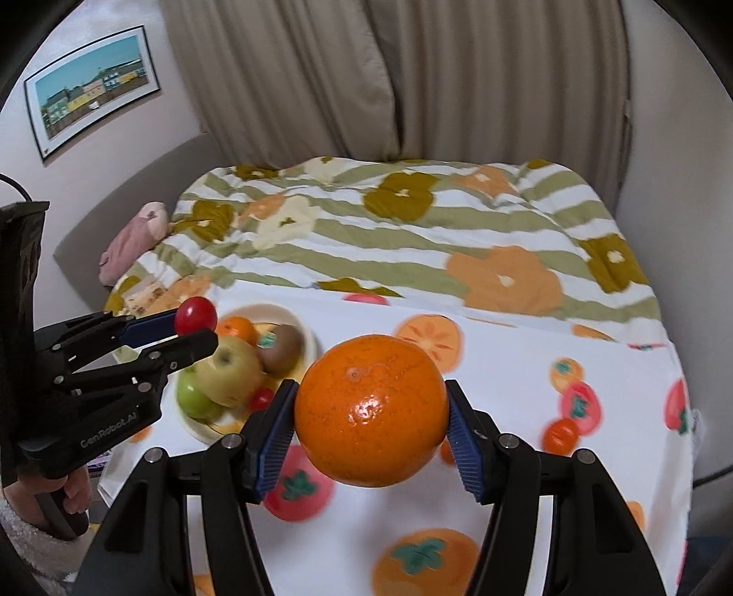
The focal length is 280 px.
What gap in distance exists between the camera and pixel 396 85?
0.836 m

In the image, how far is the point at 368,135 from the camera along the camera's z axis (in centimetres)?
100.0

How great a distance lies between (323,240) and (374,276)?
0.222 metres

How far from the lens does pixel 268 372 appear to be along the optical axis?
0.949ft

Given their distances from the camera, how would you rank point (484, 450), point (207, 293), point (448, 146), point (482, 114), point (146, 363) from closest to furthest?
point (484, 450) → point (146, 363) → point (207, 293) → point (482, 114) → point (448, 146)

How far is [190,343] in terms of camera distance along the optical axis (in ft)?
0.472

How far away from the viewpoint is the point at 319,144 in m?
1.152

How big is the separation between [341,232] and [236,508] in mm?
801

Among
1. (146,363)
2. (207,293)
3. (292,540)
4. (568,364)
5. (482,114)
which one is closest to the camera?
(146,363)

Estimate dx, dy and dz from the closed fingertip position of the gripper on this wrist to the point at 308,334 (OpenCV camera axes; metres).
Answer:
(-0.066, -0.013, 0.179)

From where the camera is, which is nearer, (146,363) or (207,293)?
(146,363)

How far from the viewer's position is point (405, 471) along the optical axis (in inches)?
3.61

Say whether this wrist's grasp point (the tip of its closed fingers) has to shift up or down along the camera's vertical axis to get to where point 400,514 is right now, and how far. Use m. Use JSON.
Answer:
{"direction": "down", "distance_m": 0.140}

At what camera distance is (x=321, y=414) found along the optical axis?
0.309ft

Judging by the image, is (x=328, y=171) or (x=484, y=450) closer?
(x=484, y=450)

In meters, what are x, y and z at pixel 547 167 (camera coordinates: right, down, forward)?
(0.643, -0.519, 0.746)

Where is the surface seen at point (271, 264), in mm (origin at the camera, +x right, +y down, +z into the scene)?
(-281, -146, 793)

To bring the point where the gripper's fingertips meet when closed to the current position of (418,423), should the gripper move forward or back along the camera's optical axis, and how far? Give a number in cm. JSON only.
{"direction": "back", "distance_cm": 3.8}

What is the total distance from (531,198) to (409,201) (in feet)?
1.448

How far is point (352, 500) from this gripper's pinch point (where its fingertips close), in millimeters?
160

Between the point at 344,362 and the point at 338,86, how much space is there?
1.215m

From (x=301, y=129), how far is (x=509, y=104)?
951mm

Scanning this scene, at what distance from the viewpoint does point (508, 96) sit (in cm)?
76.1

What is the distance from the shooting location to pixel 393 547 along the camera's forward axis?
0.180 meters

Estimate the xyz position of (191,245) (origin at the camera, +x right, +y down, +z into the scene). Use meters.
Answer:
(-0.651, -0.256, 0.880)

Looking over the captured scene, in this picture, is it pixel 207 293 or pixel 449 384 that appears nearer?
pixel 449 384

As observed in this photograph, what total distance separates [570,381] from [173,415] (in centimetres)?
49.4
